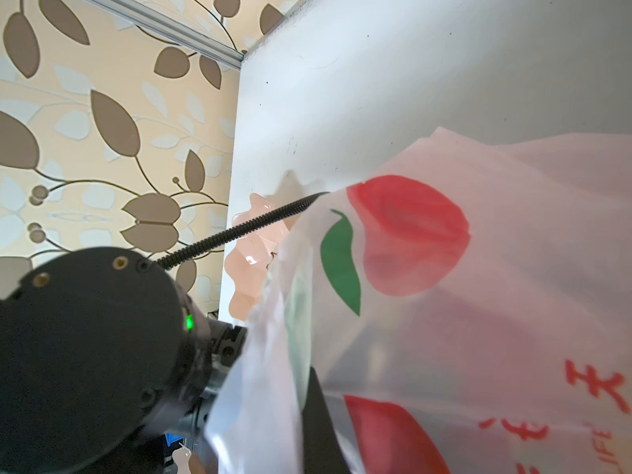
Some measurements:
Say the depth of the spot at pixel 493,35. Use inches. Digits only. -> 10.2
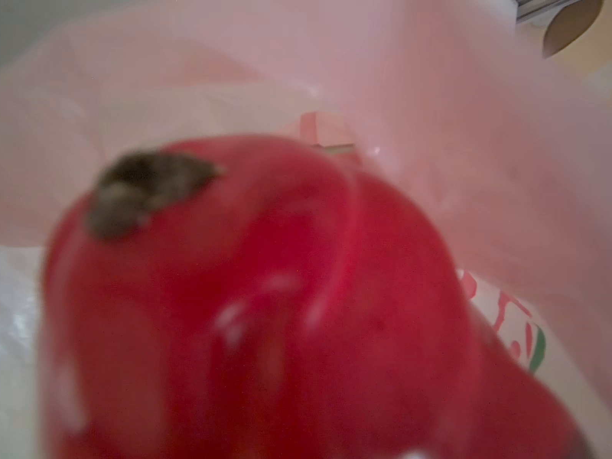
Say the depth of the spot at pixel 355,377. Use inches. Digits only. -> 4.1
